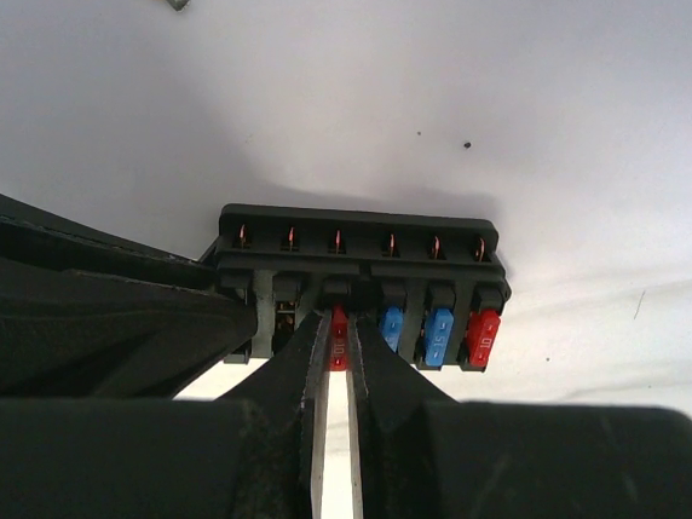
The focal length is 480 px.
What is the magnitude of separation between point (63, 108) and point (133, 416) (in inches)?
5.60

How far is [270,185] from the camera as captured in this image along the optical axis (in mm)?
158

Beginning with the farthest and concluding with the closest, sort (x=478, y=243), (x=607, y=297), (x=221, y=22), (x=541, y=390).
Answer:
(x=541, y=390), (x=607, y=297), (x=478, y=243), (x=221, y=22)

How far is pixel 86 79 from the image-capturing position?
0.139 m

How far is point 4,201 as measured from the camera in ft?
0.374

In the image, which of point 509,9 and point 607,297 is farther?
point 607,297

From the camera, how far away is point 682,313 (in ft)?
0.629

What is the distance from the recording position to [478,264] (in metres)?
0.152

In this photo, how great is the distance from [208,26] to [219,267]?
2.70 inches

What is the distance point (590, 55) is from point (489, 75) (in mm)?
31

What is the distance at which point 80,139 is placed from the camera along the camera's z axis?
5.81 inches

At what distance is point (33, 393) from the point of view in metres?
0.093

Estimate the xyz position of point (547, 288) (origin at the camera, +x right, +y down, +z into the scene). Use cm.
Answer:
(7.8, 1.1, 18.3)

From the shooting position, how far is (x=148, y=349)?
113 millimetres

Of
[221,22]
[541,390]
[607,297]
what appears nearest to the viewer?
[221,22]

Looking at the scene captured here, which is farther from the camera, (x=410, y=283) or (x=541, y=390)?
(x=541, y=390)

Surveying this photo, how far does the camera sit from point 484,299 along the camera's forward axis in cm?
14.5

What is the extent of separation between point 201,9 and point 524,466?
0.460 ft

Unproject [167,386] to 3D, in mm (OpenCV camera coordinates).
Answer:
(-47, 34, 125)

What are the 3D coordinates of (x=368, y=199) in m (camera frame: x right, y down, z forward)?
(0.008, -0.020, 0.161)

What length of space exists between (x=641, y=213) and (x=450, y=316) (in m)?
0.085

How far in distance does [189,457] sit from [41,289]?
69 mm

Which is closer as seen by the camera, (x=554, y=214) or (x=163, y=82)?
(x=163, y=82)
